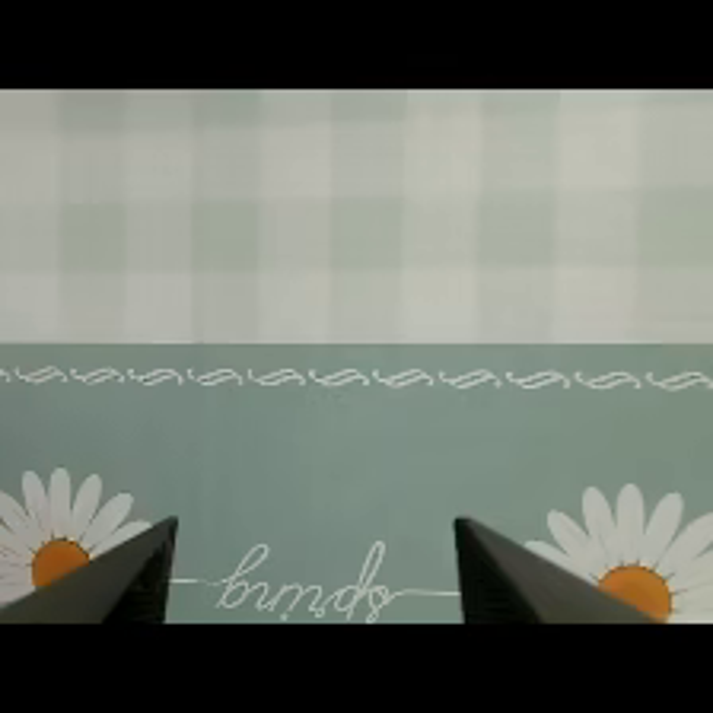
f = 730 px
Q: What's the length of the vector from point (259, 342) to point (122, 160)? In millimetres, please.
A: ~136 mm.
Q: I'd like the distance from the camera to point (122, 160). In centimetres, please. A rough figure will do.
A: ~43 cm.
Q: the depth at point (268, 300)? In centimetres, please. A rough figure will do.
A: ~42 cm.
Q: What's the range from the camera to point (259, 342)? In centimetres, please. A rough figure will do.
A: ~42 cm.
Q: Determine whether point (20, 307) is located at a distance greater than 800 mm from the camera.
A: No.
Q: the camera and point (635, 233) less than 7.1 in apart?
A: No.
